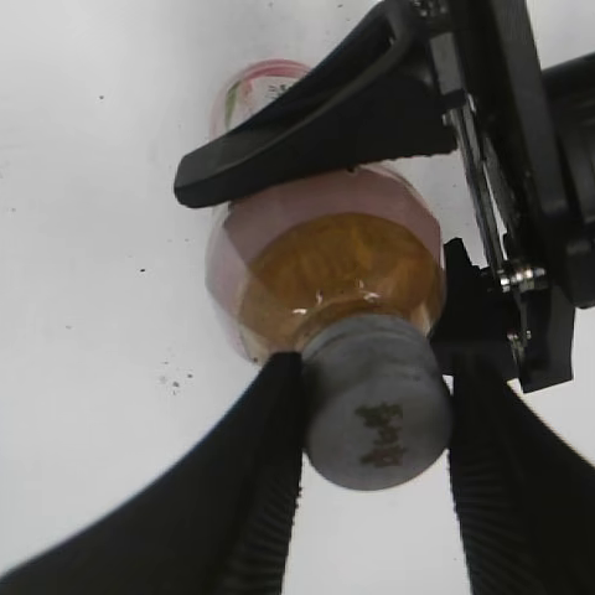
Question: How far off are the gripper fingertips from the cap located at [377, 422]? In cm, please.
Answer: The gap from the gripper tips to the cap located at [377, 422] is around 1.3cm.

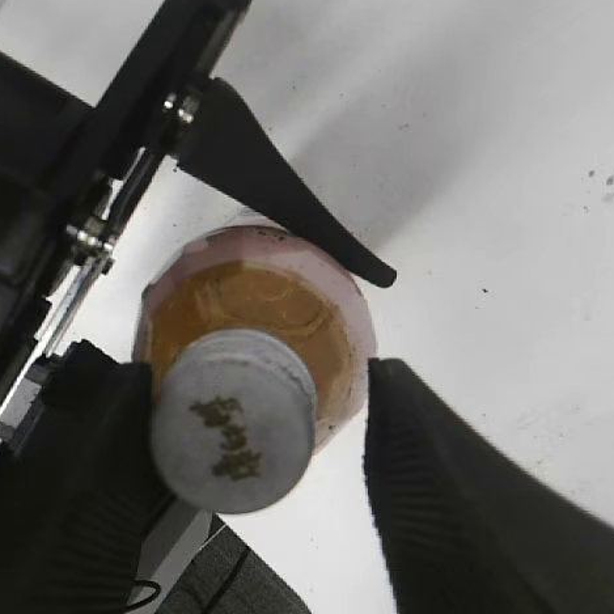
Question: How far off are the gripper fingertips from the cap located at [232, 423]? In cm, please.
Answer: The gap from the gripper tips to the cap located at [232, 423] is around 1.4cm.

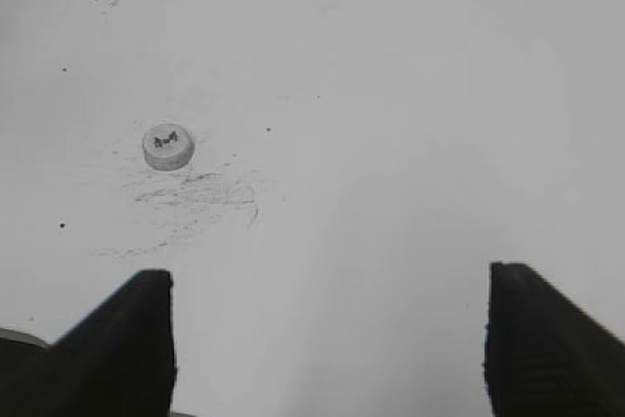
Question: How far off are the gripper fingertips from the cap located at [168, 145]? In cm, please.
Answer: The gap from the gripper tips to the cap located at [168, 145] is around 31.9cm.

